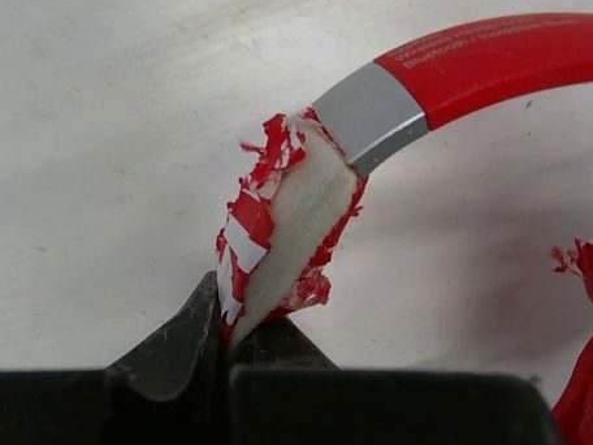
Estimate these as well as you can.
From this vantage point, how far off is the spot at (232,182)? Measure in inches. 8.0 inches
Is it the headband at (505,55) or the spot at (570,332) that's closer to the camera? the headband at (505,55)
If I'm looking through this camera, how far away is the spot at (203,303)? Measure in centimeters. 11.6 centimeters
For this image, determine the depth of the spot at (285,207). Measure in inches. 3.4 inches
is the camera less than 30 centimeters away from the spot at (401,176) yes
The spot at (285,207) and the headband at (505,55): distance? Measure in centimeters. 4.4 centimeters
